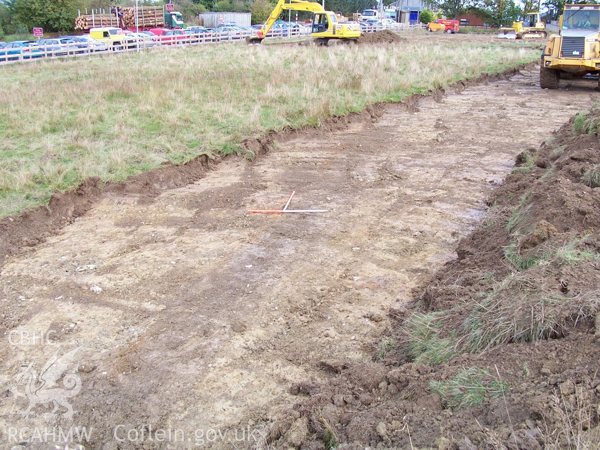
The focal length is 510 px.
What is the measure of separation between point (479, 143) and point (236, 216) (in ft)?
21.6

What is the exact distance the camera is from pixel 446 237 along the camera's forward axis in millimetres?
6754

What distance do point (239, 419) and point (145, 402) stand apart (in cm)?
76

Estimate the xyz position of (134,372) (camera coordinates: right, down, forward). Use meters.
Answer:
(-1.37, 1.22, 4.21)

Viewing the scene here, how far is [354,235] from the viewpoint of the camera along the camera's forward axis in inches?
268

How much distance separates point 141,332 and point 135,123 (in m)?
7.51

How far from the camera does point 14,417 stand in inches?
150

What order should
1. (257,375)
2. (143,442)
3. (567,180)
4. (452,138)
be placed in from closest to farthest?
1. (143,442)
2. (257,375)
3. (567,180)
4. (452,138)

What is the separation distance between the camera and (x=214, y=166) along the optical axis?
9.81 m

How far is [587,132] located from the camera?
8805mm

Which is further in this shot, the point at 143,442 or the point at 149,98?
the point at 149,98

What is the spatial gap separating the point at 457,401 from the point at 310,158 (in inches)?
307

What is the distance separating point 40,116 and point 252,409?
1031 cm

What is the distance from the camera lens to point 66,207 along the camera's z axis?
24.8 feet

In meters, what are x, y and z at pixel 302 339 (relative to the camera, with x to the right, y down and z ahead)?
(0.02, 1.05, 4.63)

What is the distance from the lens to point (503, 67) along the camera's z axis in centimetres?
2325

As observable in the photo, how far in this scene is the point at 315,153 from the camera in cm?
1077

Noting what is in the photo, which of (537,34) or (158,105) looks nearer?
(158,105)

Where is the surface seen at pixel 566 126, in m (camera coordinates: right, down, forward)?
(6.08, -2.24, 11.57)

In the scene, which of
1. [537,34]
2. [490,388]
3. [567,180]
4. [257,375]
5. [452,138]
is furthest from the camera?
[537,34]

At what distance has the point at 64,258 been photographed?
246 inches

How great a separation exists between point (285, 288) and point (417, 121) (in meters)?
9.60
